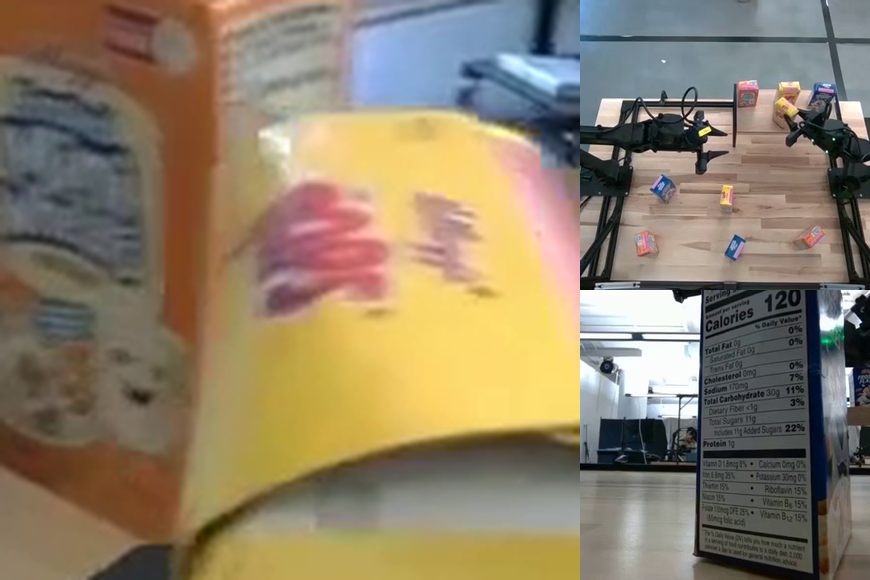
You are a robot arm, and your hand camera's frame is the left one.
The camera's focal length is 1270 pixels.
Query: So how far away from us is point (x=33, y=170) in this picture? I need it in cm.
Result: 25.6 cm
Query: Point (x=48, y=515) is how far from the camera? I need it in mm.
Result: 281 mm
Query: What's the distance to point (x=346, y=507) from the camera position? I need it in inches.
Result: 3.2 in
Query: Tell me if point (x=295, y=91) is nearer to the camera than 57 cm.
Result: yes
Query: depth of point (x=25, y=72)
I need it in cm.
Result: 24.7 cm
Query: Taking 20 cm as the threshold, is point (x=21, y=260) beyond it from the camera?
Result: yes
